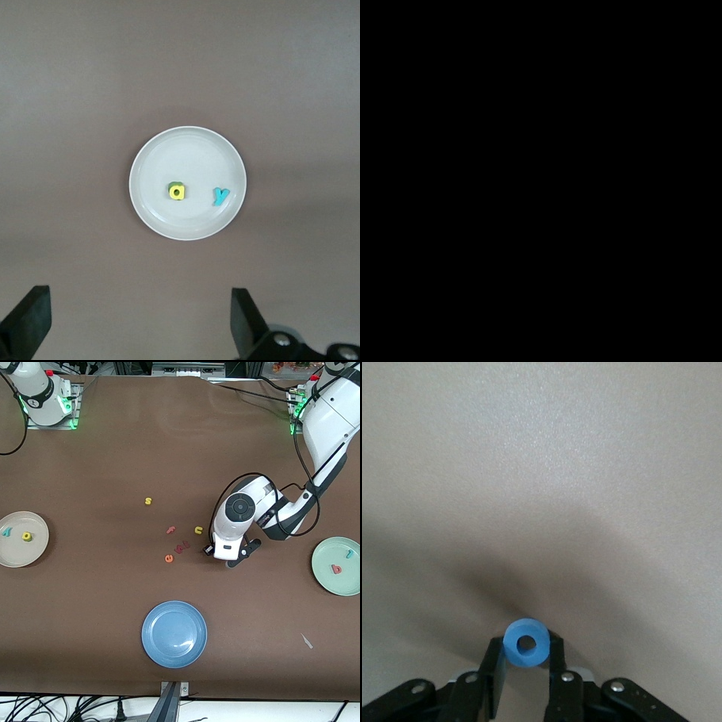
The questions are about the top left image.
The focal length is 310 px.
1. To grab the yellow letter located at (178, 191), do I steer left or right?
right
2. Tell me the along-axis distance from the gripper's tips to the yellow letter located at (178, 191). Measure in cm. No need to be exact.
37
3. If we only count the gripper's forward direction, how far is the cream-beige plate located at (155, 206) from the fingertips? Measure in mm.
380
